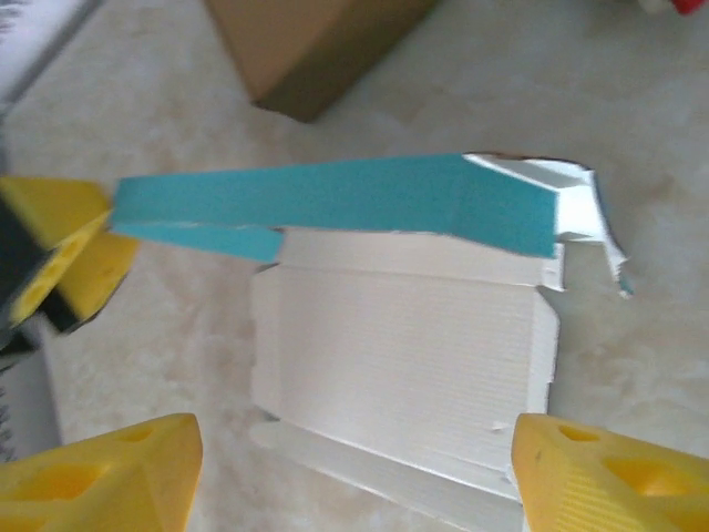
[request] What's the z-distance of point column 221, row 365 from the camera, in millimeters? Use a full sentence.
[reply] The camera sees point column 221, row 365 at a depth of 395 mm.
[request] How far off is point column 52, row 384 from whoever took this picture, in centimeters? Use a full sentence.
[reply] Relative to the camera, point column 52, row 384 sits at a depth of 59.9 cm.
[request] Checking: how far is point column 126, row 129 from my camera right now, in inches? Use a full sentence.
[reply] Relative to the camera, point column 126, row 129 sits at a depth of 17.6 in.
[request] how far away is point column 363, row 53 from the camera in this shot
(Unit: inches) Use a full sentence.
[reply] The range from the camera to point column 363, row 53 is 10.7 in.
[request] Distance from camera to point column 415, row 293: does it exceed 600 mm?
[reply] no
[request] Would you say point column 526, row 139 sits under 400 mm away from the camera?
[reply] yes
